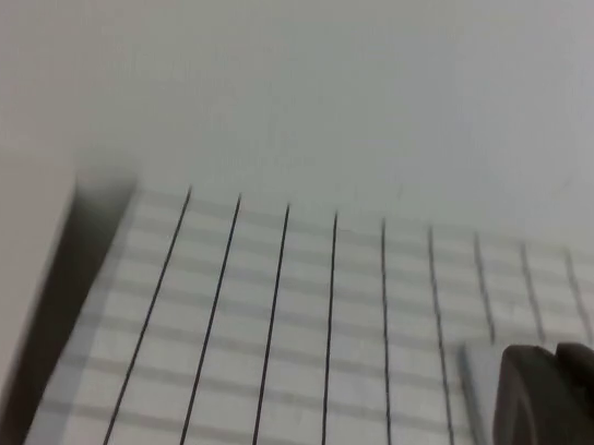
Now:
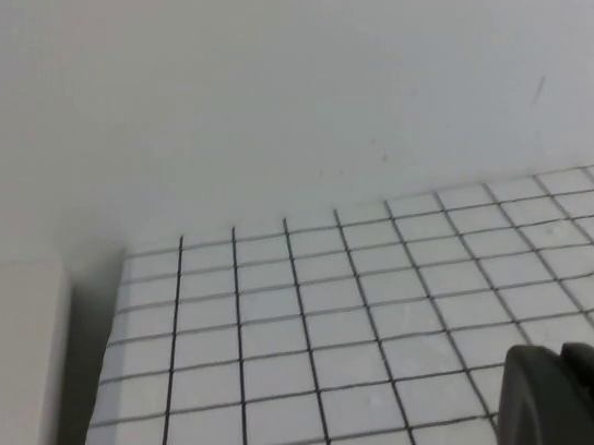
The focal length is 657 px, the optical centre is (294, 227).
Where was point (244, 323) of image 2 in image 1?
[222, 308]
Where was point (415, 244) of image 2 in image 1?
[394, 280]
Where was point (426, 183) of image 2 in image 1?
[426, 218]
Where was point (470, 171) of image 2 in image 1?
[468, 221]
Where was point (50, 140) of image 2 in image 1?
[100, 74]
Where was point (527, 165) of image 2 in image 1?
[521, 232]
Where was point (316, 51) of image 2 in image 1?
[374, 83]
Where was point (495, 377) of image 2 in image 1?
[413, 443]
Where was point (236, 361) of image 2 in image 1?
[205, 346]
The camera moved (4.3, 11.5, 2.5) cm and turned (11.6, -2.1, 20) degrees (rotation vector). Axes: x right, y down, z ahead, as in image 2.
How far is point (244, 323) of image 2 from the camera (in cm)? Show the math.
Same point in image 1: (222, 308)
Lens distortion: small
Without the rotation = (222, 308) rotated by (-11.6, 2.1, -20) degrees = (300, 462)
Parallax in y = 462 - 323 = 139 px
Pixels from centre = 462 - 227 = 235 px
Depth = (focal length × move down - pixels from centre × move ahead) / parallax = (657 × 11.5 - 235 × 2.5) / 139 = (7555.5 - 587.5) / 139 = 6968 / 139 = 50.1 cm
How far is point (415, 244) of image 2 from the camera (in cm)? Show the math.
Same point in image 1: (394, 280)
Lens distortion: small
Without the rotation = (394, 280) rotated by (-11.6, 2.1, -20) degrees = (458, 372)
Parallax in y = 372 - 244 = 128 px
Pixels from centre = 372 - 227 = 145 px
Depth = (focal length × move down - pixels from centre × move ahead) / parallax = (657 × 11.5 - 145 × 2.5) / 128 = (7555.5 - 362.5) / 128 = 7193 / 128 = 56.2 cm
